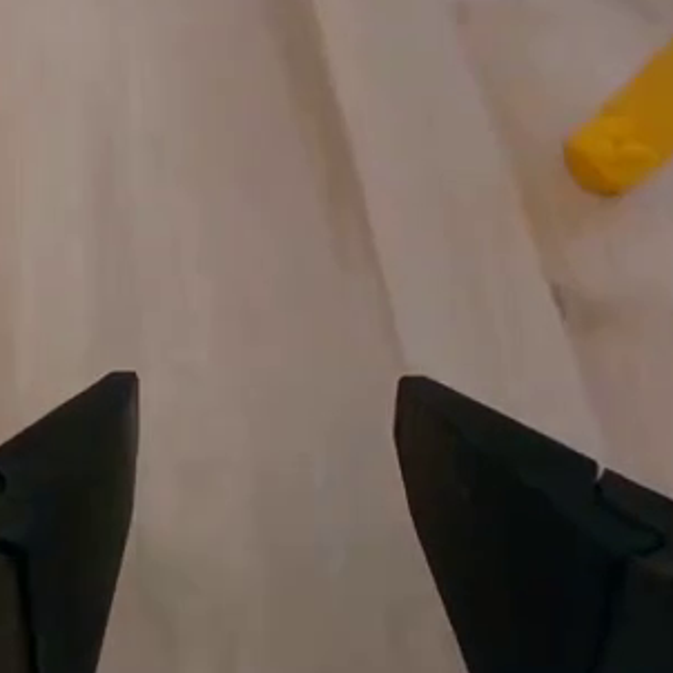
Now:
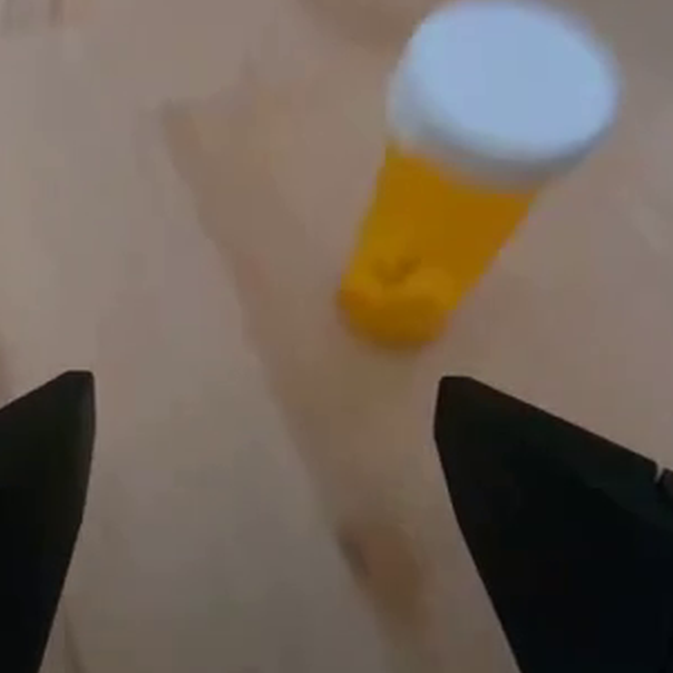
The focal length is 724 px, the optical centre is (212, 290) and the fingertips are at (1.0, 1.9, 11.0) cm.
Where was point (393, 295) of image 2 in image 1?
[621, 152]
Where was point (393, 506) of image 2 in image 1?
[587, 285]
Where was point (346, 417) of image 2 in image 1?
[563, 229]
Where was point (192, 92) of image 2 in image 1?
out of view
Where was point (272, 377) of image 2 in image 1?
[519, 196]
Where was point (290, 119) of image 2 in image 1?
[542, 30]
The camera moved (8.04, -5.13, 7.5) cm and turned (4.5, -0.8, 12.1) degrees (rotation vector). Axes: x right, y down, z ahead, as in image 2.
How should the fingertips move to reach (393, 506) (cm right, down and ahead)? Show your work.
Same point in image 1: (587, 285)
Lens distortion: small
Without the rotation = (587, 285) rotated by (-4.5, 0.8, -12.1) degrees = (596, 262)
Disparity in y = 262 − 506 = -244 px
Pixels from centre = 262 − 290 = -28 px
Depth = (focal length × move down − pixels from centre × move ahead) ÷ disparity = (724 × (-5.13) − (-28) × 7.5) ÷ (-244) = (-3714.12 − (-210)) ÷ (-244) = -3504.12 ÷ (-244) = 14.4 cm
Right of the camera = (x − centre x) × depth ÷ focal length = (393 − 212) × 14.4 ÷ 724 = 3.6 cm
Down from the camera = (y − centre y) × depth ÷ focal length = (506 − 290) × 14.4 ÷ 724 = 4.3 cm
Offset = (right, down, depth) − fingertips = (3.6, 4.3, 14.4) − (1.0, 1.9, 11.0) = (2.6, 2.4, 3.4) cm
Between the fingers? no
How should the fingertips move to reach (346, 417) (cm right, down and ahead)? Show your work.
Same point in image 1: (563, 229)
Lens distortion: small
Without the rotation = (563, 229) rotated by (-4.5, 0.8, -12.1) degrees = (558, 212)
Disparity in x = 558 − 346 = 212 px
Pixels from centre = 558 − 212 = 346 px
Depth = (focal length × move right − pixels from centre × move ahead) ÷ disparity = (724 × 8.04 − 346 × 7.5) ÷ 212 = (5820.96 − 2595) ÷ 212 = 3225.96 ÷ 212 = 15.2 cm
Right of the camera = (x − centre x) × depth ÷ focal length = (346 − 212) × 15.2 ÷ 724 = 2.8 cm
Down from the camera = (y − centre y) × depth ÷ focal length = (417 − 290) × 15.2 ÷ 724 = 2.7 cm
Offset = (right, down, depth) − fingertips = (2.8, 2.7, 15.2) − (1.0, 1.9, 11.0) = (1.8, 0.8, 4.2) cm
Between the fingers? no
